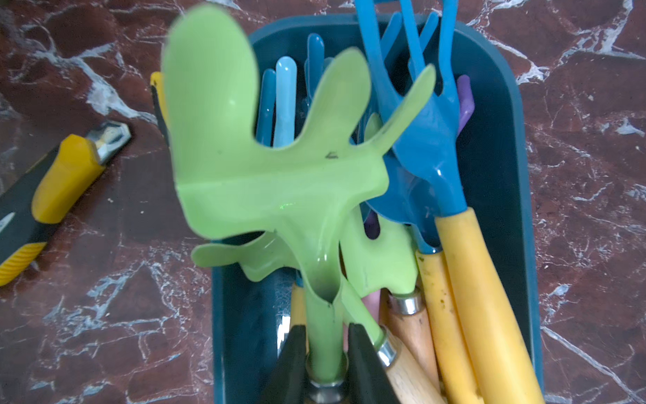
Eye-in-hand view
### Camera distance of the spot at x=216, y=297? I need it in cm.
The depth is 11.3 centimetres.

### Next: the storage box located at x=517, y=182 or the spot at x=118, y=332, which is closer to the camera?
The storage box located at x=517, y=182 is in front.

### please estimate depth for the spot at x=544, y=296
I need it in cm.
The spot at x=544, y=296 sits about 18.9 centimetres away.

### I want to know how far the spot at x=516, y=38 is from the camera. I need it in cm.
Roughly 19.7 centimetres from the viewpoint.

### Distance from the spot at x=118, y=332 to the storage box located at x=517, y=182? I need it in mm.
Straight line: 279 millimetres.

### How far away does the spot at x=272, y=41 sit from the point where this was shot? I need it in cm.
Looks like 12.5 centimetres.

